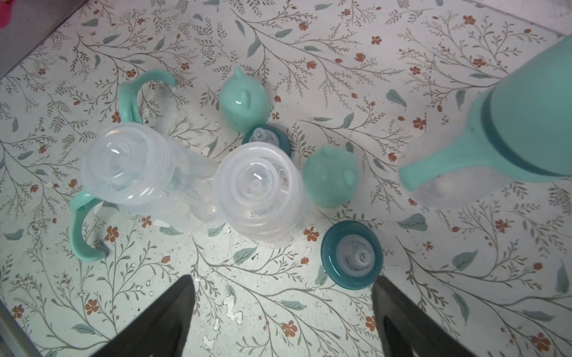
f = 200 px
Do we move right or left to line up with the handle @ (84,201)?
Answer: left
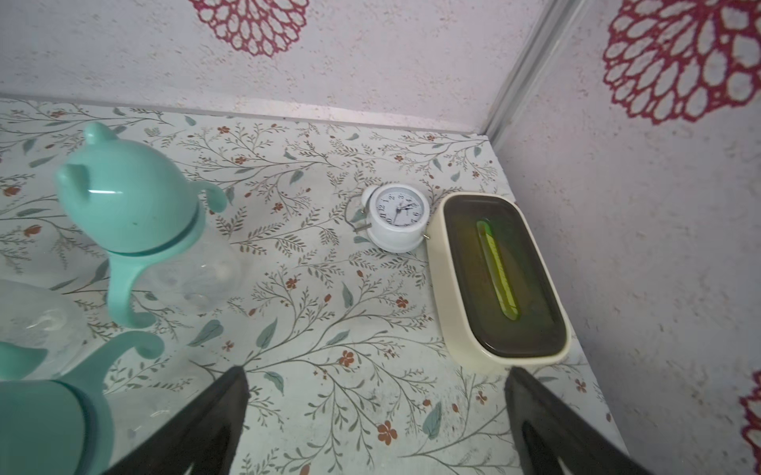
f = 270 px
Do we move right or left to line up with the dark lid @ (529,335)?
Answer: right
